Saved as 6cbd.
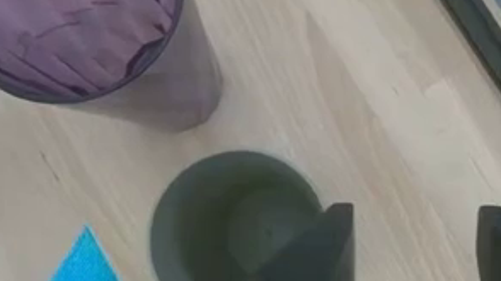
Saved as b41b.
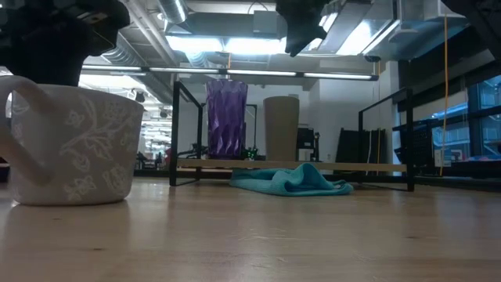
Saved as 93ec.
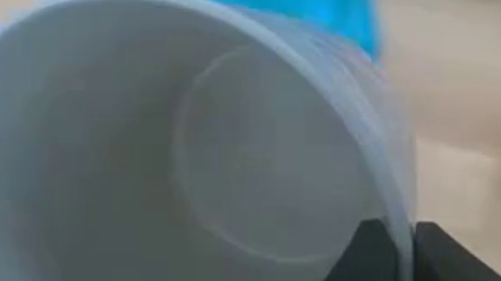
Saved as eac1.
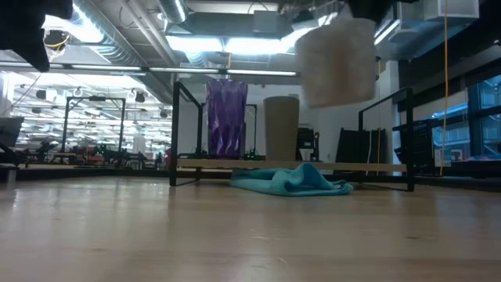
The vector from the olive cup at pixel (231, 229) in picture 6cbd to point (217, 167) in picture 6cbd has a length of 0.123 m.
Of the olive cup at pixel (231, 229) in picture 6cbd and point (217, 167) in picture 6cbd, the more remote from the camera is the olive cup at pixel (231, 229) in picture 6cbd.
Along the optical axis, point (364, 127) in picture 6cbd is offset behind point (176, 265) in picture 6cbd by 0.104 m.
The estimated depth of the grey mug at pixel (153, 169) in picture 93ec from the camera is 0.172 m.
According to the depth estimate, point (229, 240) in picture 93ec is 0.177 m from the camera.
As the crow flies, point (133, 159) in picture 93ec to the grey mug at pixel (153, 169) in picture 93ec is 0.008 m.
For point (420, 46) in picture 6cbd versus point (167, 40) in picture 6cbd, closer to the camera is point (167, 40) in picture 6cbd.
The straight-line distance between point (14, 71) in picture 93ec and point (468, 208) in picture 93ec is 0.248 m.
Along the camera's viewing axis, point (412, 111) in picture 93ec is 0.298 m out.
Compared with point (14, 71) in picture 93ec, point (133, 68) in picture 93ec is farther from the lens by 0.026 m.
